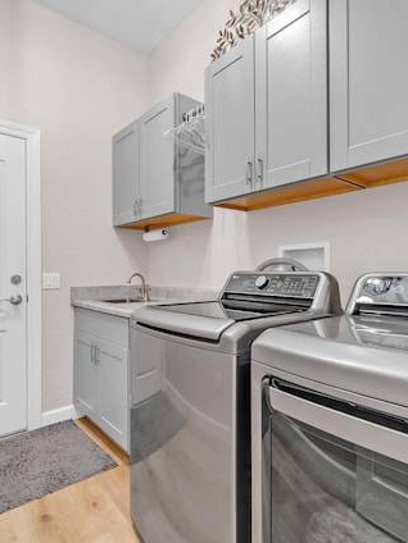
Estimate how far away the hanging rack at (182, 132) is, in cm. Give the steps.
Edge pixels: (200, 103), (200, 154)
Real span ≈ 31.0 cm
Span in the image = 154 − 103 = 51 px
Focal length ≈ 340 px
Depth = focal length × real span / span in the image = 340 × 31.0 / 51 = 206.7 cm
